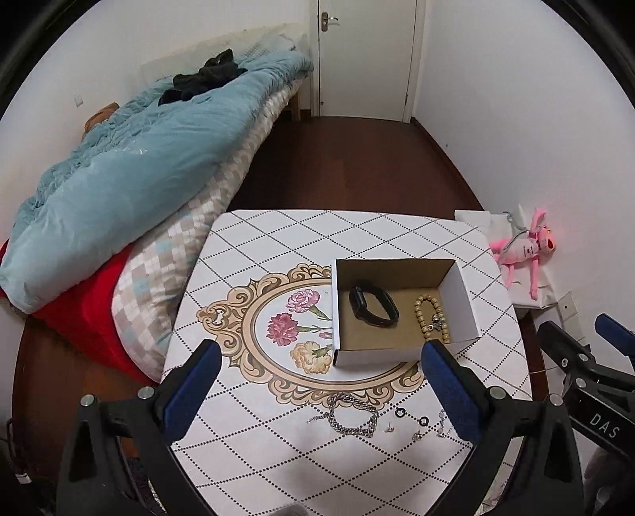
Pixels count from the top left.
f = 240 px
- Taking the floral medallion as the fixed target, in which direction, right or left, must the cardboard box at (408,278) travel within the frame?
a) left
b) right
- a
- if the fingers only open to 0.2 m, is the black watch too wide for them?
a) Yes
b) No
- b
- how far and which way, in camera directions (left/right, up/down, forward/back), is the floral medallion at (272,326) from the black watch at (356,296)?
a) 0.112 m right; 0.043 m down; 0.007 m forward
b) 0.112 m right; 0.043 m up; 0.007 m forward
c) 0.112 m left; 0.043 m down; 0.007 m forward
d) 0.112 m left; 0.043 m up; 0.007 m forward
- c
